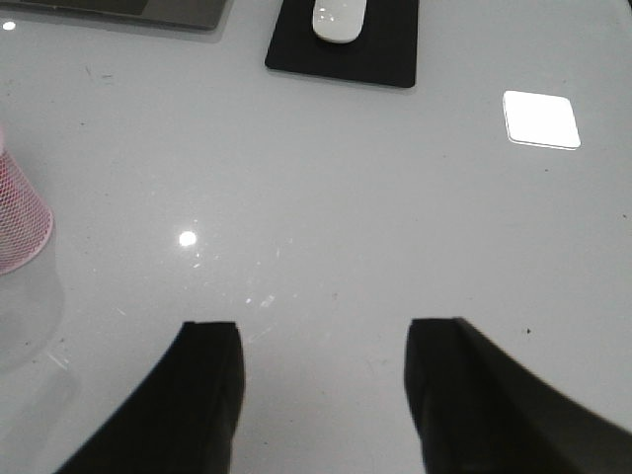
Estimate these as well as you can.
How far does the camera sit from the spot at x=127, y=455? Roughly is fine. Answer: 3 in.
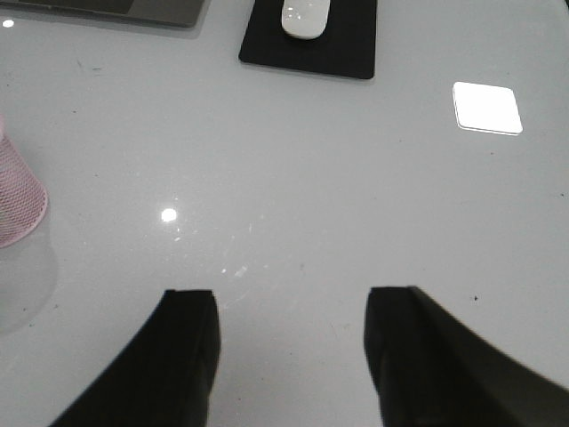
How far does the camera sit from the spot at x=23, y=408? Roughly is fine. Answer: 12 in.
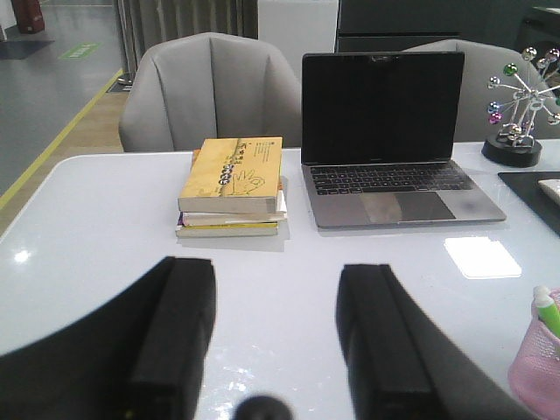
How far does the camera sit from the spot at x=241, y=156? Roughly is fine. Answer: 29 in.
